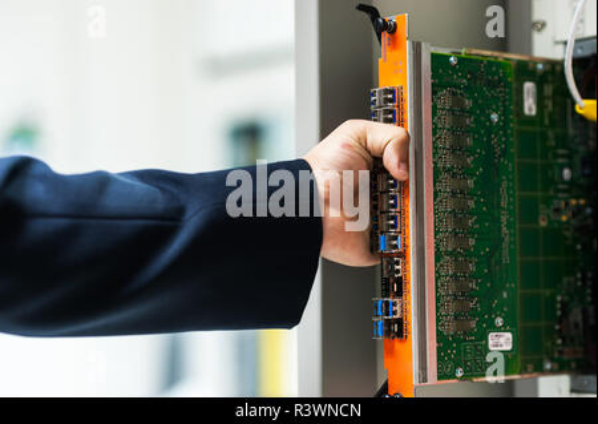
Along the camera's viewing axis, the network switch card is 80.9 cm out.
